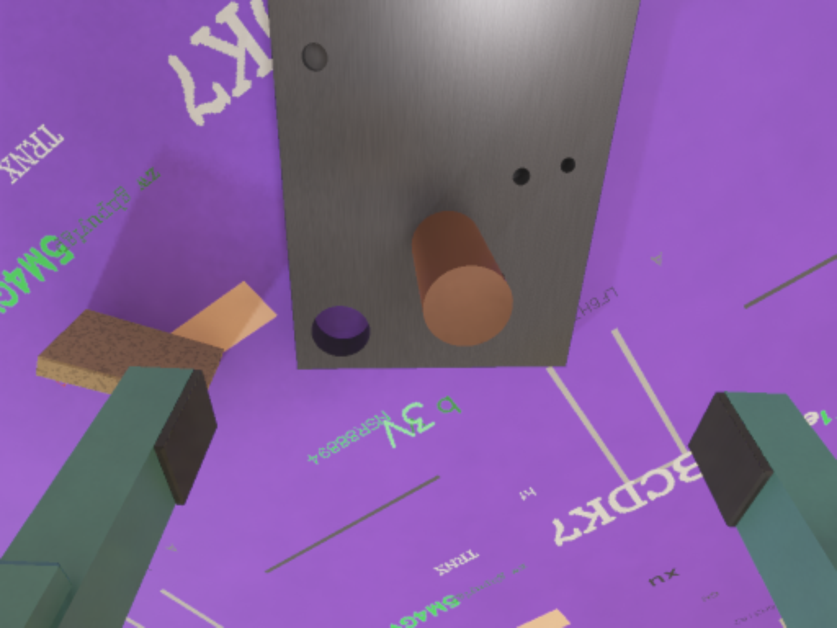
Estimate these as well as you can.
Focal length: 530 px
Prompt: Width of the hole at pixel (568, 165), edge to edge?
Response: 0.007 m

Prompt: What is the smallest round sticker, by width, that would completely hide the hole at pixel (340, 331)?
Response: 0.030 m

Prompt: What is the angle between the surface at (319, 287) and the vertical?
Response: 90°

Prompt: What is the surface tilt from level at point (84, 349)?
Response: 90°

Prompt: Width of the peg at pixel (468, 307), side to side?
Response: 0.033 m

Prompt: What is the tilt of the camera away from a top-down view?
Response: 29°

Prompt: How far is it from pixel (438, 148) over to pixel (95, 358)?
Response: 0.182 m

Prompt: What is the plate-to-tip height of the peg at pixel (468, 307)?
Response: 0.064 m

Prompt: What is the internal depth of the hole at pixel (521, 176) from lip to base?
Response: 0.014 m

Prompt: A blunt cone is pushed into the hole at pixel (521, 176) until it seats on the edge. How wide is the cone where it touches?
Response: 0.008 m

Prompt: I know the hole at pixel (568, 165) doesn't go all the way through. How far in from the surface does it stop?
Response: 0.012 m

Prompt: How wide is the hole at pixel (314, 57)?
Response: 0.010 m

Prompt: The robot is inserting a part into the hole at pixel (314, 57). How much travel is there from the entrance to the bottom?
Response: 0.011 m

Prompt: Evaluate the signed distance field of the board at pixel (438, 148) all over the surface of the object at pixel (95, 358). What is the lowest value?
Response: 0.041 m

